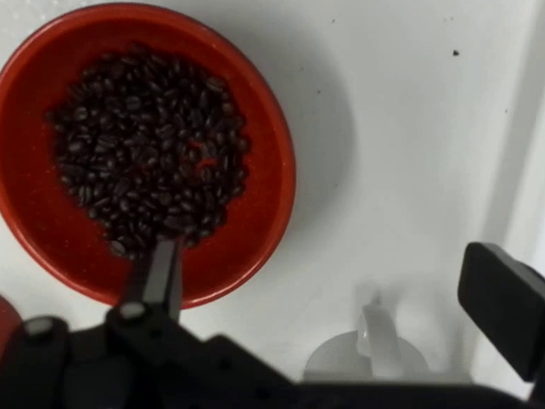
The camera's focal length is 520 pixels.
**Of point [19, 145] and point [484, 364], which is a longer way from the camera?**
Point [484, 364] is farther.

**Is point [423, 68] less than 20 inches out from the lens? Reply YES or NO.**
YES

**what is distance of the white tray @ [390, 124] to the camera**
11.8 inches from the camera.

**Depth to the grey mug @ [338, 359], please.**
The camera is 13.0 inches from the grey mug @ [338, 359].

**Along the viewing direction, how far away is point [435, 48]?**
I'd say 11.2 inches.

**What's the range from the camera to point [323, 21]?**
It's roughly 11.1 inches from the lens.

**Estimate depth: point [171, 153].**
That's 12.0 inches.

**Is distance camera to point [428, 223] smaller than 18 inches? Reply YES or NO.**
YES

